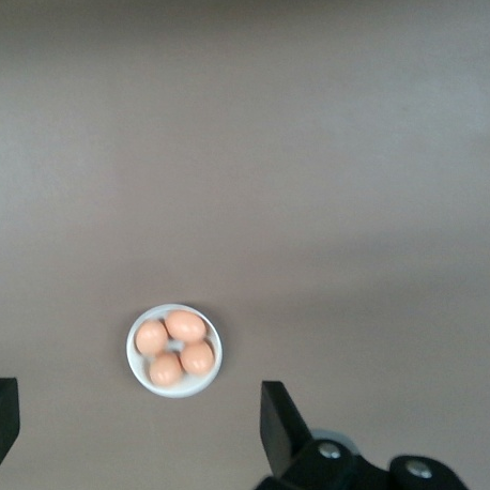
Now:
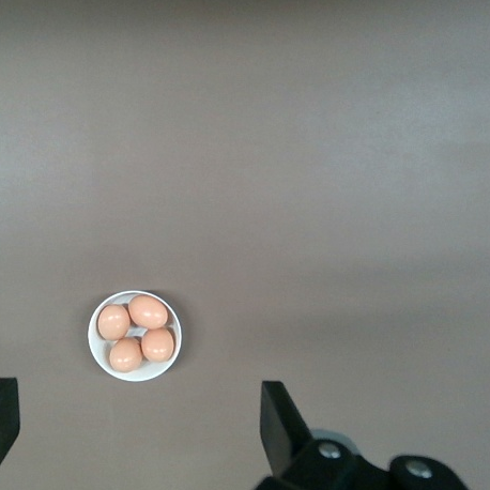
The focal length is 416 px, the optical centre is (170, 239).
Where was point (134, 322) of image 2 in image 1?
[171, 336]
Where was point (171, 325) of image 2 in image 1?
[209, 337]
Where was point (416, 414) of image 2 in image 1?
[462, 411]
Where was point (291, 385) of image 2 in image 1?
[332, 389]
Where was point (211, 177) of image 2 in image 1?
[240, 185]
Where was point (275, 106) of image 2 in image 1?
[301, 110]
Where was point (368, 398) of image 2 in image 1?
[411, 397]
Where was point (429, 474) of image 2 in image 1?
on the gripper
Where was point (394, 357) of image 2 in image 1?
[435, 355]
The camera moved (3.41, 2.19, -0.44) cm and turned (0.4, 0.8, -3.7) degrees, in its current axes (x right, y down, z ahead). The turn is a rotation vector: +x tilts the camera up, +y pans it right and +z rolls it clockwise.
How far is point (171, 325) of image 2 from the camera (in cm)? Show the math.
Match in image 1: (209, 337)
Lens distortion: small
With the camera's turn undone = (209, 337) rotated by (-0.4, -0.8, 3.7) degrees = (197, 342)
Parallax in x = 197 − 171 = 26 px
Pixels from centre = 197 − 170 = 27 px
Depth = (focal length × move right − pixels from centre × move ahead) / parallax = (416 × 3.41 − 27 × (-0.44)) / 26 = (1418.56 − (-11.88)) / 26 = 1430.44 / 26 = 55.0 cm
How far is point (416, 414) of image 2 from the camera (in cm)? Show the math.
Match in image 1: (462, 411)
Lens distortion: small
With the camera's turn undone = (462, 411) rotated by (-0.4, -0.8, 3.7) degrees = (443, 431)
Parallax in x = 443 − 416 = 27 px
Pixels from centre = 443 − 170 = 273 px
Depth = (focal length × move right − pixels from centre × move ahead) / parallax = (416 × 3.41 − 273 × (-0.44)) / 27 = (1418.56 − (-120.12)) / 27 = 1538.68 / 27 = 57.0 cm
